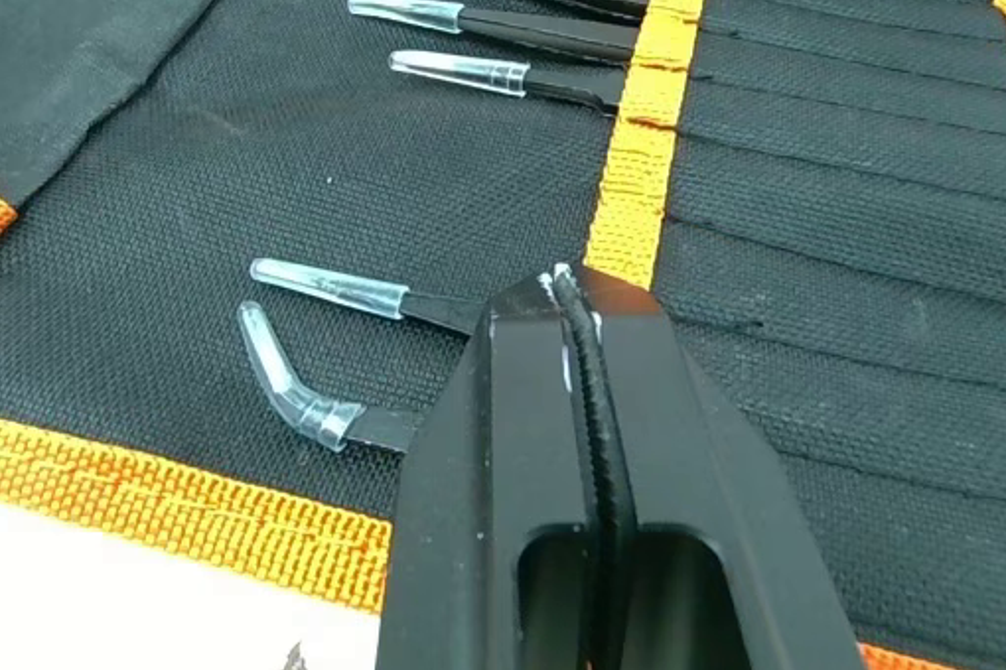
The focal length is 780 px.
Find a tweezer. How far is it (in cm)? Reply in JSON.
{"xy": [588, 40], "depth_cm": 14.1}
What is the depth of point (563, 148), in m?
0.128
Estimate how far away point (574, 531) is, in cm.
5.6
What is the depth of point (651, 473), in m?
0.061
